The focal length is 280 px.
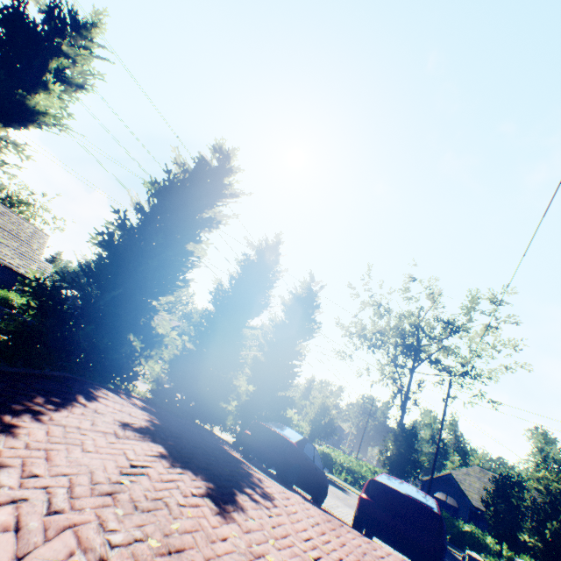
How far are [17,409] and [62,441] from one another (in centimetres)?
79

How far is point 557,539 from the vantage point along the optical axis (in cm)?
1253

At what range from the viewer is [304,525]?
4.42 m

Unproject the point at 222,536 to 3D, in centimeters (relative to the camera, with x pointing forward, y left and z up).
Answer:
(289, 60, -263)

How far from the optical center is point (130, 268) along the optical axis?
929cm

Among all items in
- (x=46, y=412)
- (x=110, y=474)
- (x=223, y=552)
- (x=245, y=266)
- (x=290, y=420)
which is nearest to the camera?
(x=223, y=552)

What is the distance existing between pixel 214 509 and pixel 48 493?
189cm

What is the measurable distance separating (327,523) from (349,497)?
19.4m

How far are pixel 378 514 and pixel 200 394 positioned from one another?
8.16 meters

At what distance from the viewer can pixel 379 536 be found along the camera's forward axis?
7027 millimetres

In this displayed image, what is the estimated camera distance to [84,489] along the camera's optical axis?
2502 millimetres

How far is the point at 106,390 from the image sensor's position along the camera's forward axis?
22.6 ft

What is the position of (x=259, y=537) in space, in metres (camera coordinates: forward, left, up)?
(3.25, 0.25, -2.98)

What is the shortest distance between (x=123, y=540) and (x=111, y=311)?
8.53 meters

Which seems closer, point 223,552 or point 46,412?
point 223,552

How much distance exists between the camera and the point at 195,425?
10625mm

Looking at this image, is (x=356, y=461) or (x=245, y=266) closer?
(x=245, y=266)

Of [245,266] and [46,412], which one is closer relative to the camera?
[46,412]

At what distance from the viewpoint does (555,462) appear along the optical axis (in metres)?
63.8

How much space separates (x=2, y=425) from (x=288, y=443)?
7520 mm

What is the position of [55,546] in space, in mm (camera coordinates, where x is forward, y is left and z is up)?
(1788, 1433, -1696)

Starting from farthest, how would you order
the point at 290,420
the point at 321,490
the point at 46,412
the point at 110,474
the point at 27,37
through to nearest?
the point at 290,420 → the point at 321,490 → the point at 27,37 → the point at 46,412 → the point at 110,474

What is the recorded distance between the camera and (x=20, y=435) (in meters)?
2.87
